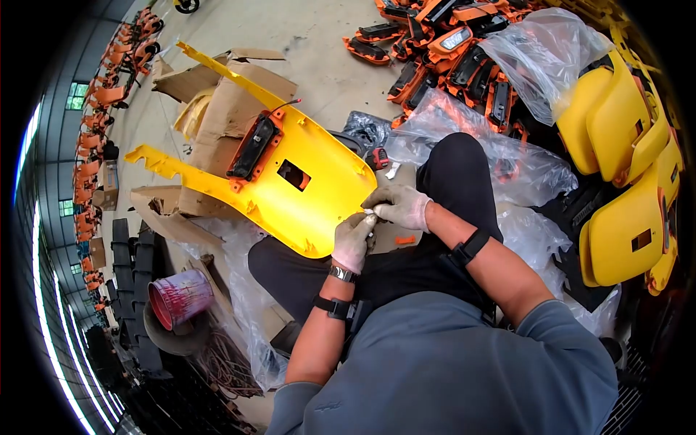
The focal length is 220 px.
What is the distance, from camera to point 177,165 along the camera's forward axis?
43.8 centimetres

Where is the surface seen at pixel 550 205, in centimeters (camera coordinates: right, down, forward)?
(69.3, -5.4, 55.4)

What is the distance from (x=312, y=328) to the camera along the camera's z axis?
35.8 centimetres

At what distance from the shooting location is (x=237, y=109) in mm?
529

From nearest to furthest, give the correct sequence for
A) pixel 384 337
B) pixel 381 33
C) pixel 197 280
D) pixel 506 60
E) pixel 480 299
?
pixel 384 337
pixel 480 299
pixel 506 60
pixel 381 33
pixel 197 280

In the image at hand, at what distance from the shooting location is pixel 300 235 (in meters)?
0.57

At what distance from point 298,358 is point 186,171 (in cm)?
52.9

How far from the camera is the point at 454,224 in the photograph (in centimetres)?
34.2

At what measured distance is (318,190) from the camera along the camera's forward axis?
581mm

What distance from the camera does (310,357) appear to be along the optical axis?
32.7cm

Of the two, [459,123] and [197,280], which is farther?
[197,280]

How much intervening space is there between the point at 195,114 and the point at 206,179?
0.62m

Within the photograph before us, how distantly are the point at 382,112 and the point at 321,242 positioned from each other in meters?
0.59

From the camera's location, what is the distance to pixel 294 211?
587mm

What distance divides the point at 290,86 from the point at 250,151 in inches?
10.05

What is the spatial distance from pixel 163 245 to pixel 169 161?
148.6 centimetres

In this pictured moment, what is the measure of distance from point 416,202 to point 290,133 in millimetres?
401

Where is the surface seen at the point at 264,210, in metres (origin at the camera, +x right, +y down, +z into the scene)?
(-0.250, -0.030, 0.587)

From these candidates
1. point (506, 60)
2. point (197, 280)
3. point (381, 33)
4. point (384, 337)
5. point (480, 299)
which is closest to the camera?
point (384, 337)

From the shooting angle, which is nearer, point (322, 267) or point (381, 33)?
point (322, 267)

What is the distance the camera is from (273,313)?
111.1 cm

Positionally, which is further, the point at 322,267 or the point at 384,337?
the point at 322,267

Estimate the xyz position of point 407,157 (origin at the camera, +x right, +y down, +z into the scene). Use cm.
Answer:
(19.4, -23.1, 76.5)
